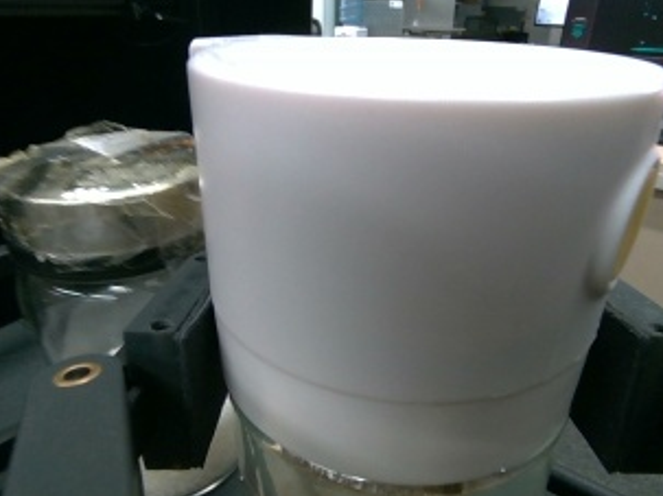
1. From the camera, how far is the tall white lid at (425, 213)?
About 4.6 cm.
